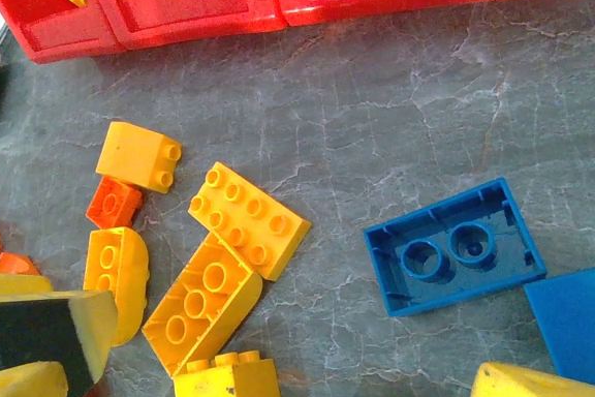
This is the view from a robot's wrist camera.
Question: Calling sorted(objects, key=lambda o: o.y) on pixel coordinates with y pointing down, which is first, the orange studded lego at x=265, y=233 or the smaller yellow brick at x=138, y=156?
a) the smaller yellow brick b) the orange studded lego
Answer: a

Question: To put a marker next to the blue brick at x=463, y=248 on the side nearest the orange studded lego at x=265, y=233, should it go on the left or right of the blue brick at x=463, y=248 in the photo?
a) left b) right
Answer: a

Question: One person says the orange studded lego at x=265, y=233 is left of the smaller yellow brick at x=138, y=156 in the camera view; another says right. Which word did the correct person use: left or right?
a) right b) left
Answer: a

Question: Suppose a haze effect is added that grows stronger toward the top of the picture; which of the smaller yellow brick at x=138, y=156 or the orange studded lego at x=265, y=233 looks hazier?
a) the orange studded lego b) the smaller yellow brick
Answer: b

Question: Were both items moved onto the same ray from the camera without changing their distances, which would be the occluded one, the smaller yellow brick at x=138, y=156 or the blue brick at x=463, y=248?
a) the smaller yellow brick b) the blue brick
Answer: a

Question: For someone facing the lens head-on, which arm, left or right, would have to reach across their body to touch the smaller yellow brick at x=138, y=156?
a) left b) right
Answer: a

